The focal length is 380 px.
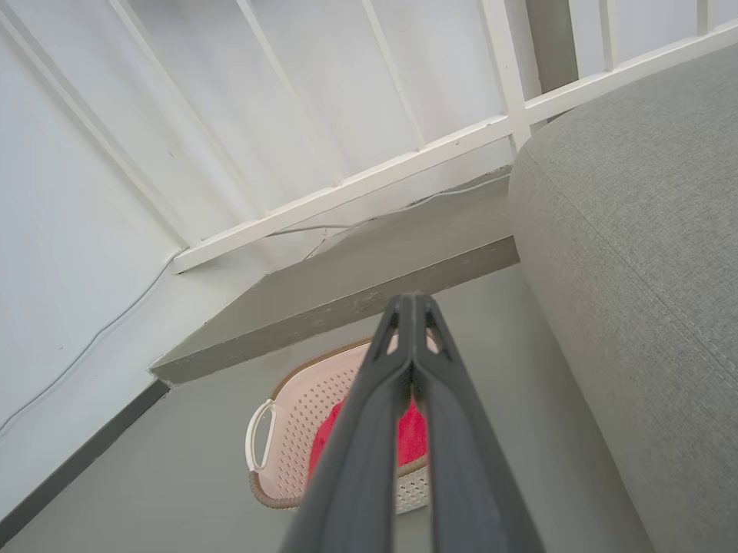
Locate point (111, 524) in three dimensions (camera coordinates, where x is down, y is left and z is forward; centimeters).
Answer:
(47.5, 49.2, 73.6)

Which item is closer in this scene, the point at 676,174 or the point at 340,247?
the point at 676,174

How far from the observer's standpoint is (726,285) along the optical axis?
0.195 meters

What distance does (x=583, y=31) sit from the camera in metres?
0.807

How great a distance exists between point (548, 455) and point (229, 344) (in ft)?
2.376

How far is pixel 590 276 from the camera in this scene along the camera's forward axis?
293mm

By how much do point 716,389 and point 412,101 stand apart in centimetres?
92.3

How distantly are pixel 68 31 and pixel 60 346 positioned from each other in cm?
64.1

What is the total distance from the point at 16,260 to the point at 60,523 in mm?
552

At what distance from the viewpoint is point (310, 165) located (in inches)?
41.55

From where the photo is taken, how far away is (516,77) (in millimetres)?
704

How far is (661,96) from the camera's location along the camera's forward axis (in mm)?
350

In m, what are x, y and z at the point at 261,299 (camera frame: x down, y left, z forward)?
(0.060, 0.273, 0.997)

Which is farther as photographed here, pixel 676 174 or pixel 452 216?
pixel 452 216

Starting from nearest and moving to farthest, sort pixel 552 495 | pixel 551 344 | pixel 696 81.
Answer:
pixel 696 81, pixel 552 495, pixel 551 344

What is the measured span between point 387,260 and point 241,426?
46.5 centimetres

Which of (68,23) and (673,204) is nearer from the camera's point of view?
(673,204)

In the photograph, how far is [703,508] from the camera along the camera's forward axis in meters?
0.185

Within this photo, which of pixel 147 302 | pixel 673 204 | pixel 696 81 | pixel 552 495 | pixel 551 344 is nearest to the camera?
pixel 673 204

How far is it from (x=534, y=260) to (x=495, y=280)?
0.329 metres

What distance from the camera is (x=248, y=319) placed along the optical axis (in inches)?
37.26

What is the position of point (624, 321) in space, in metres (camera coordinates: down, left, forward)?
(0.032, -0.179, 0.249)

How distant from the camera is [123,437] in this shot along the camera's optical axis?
36.89 inches
